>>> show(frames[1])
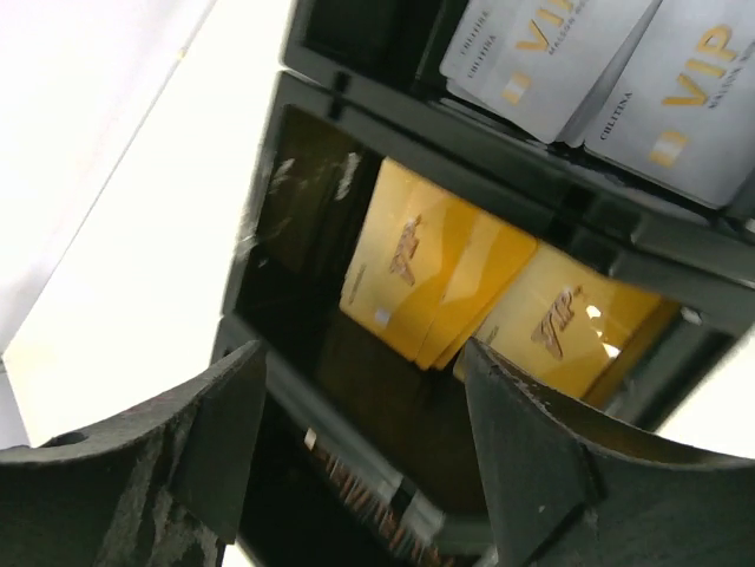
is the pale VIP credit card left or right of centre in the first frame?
right
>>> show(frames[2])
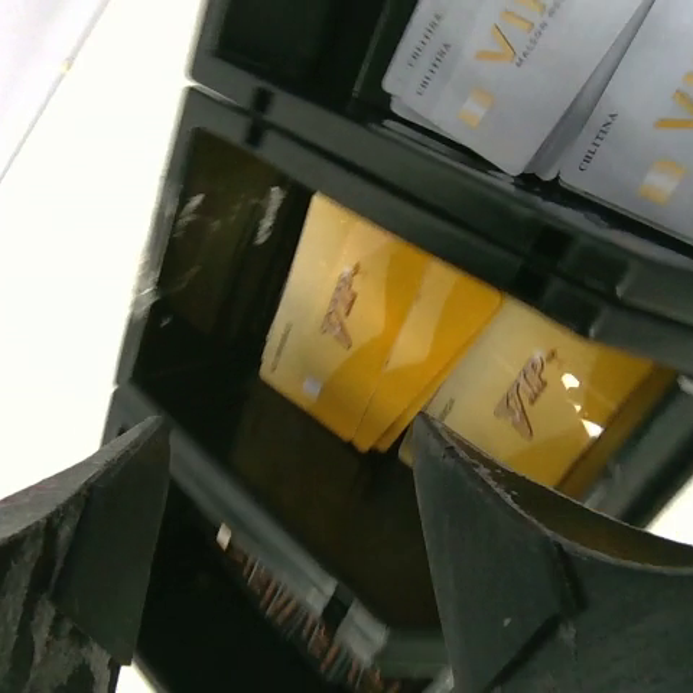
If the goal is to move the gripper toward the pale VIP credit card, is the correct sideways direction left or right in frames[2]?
right
